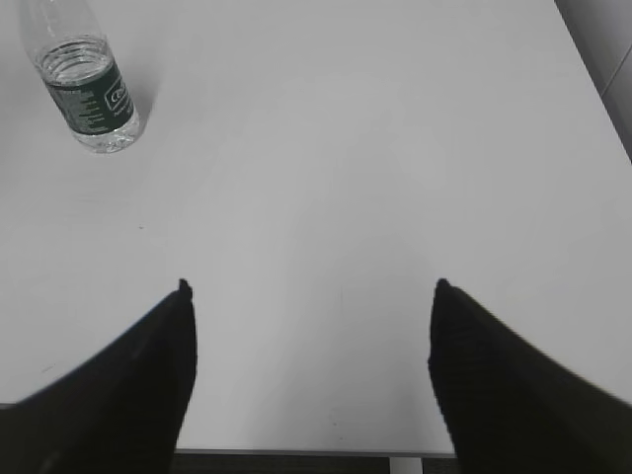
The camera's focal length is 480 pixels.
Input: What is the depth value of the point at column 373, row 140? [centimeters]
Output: 46 cm
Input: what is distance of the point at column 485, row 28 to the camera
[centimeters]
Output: 57 cm
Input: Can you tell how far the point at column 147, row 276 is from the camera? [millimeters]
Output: 375 mm
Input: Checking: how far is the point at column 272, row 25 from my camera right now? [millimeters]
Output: 569 mm
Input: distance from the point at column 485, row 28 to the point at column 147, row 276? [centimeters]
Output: 47 cm
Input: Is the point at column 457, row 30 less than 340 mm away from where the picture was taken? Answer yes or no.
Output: no
